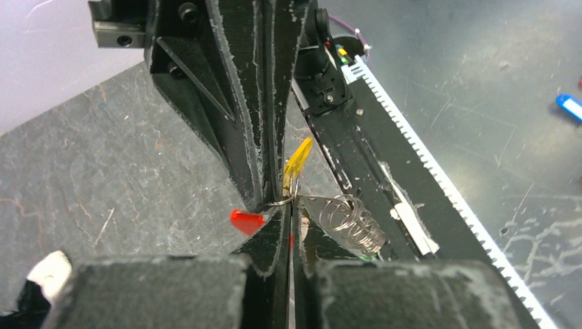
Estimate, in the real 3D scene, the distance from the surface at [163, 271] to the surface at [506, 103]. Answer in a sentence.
They're about 49.9 cm apart.
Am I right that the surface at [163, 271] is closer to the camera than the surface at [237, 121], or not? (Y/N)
Y
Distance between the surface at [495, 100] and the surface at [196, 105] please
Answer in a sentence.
The distance is about 43.8 cm.
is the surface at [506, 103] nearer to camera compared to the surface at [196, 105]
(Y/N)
N
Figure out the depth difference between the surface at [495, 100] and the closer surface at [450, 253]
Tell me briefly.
Around 6.6 cm, I think.
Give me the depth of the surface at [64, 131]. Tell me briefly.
About 64.4 cm from the camera.
